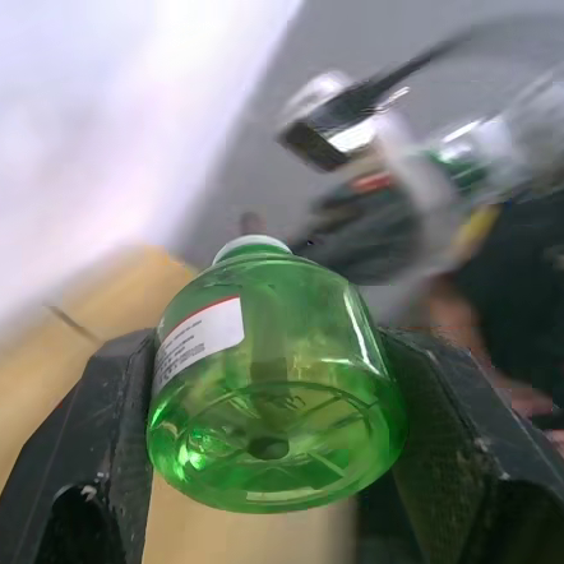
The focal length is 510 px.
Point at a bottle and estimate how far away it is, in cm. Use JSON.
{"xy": [267, 389], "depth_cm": 7.0}
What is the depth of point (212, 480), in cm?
8.3
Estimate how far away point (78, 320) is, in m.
0.435
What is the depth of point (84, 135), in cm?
33.1
